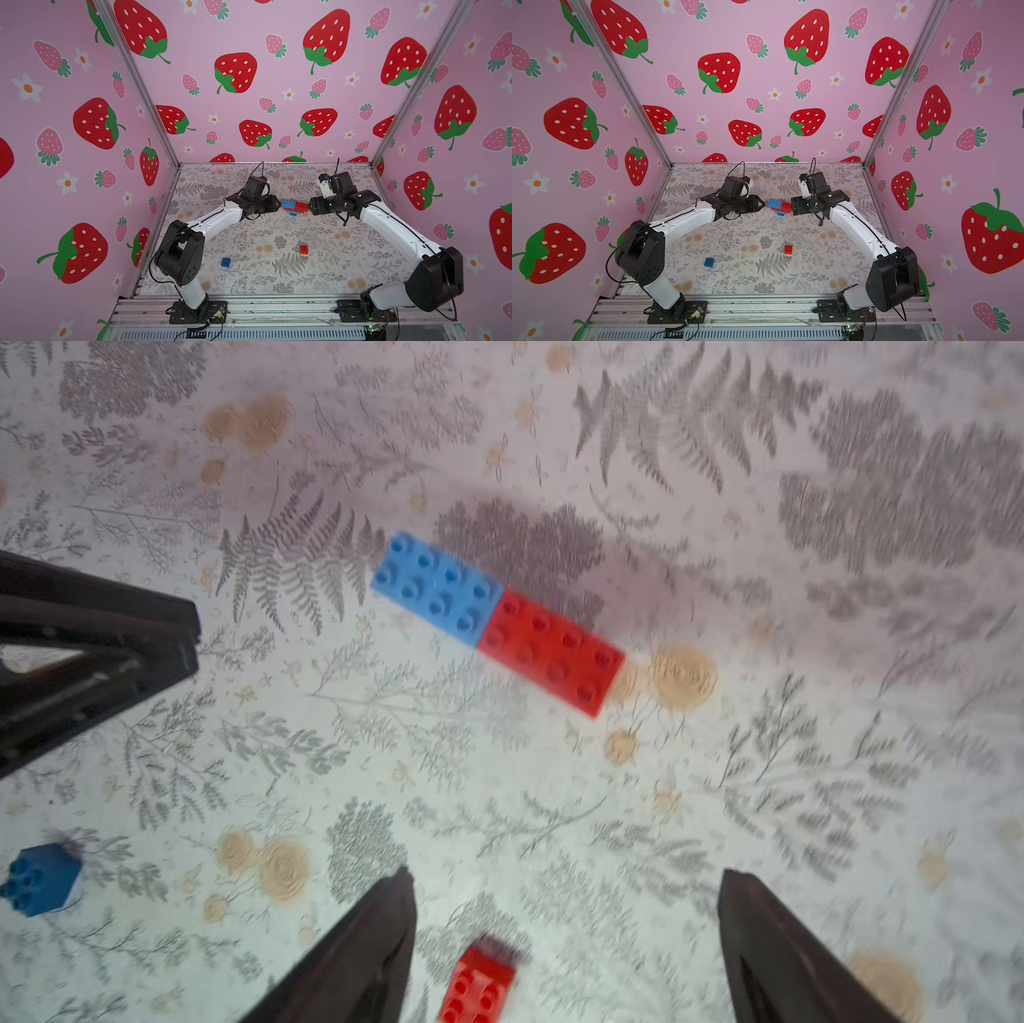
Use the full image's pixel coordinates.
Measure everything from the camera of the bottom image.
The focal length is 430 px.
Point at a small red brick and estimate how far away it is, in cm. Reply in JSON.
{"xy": [479, 1003], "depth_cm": 23.0}
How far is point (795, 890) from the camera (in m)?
0.230
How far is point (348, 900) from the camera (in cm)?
27.4
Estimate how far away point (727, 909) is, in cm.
9.7
